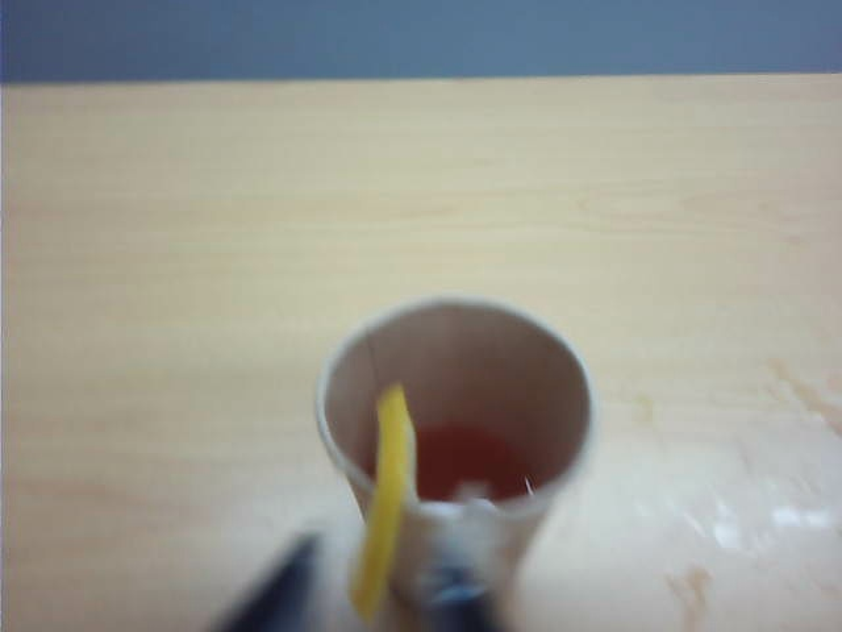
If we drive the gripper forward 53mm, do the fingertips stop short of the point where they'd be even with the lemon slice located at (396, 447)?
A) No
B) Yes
A
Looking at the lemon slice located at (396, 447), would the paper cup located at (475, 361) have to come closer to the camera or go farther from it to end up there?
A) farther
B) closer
B
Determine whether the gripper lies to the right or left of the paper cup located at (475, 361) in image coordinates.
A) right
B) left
B
